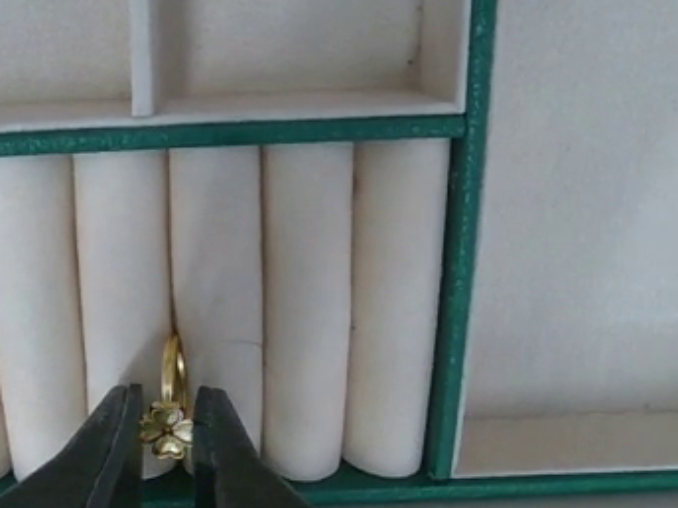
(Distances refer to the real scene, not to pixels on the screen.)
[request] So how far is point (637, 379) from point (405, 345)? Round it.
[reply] about 0.05 m
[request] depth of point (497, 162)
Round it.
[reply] about 0.15 m
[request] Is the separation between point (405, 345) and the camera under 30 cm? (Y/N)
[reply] Y
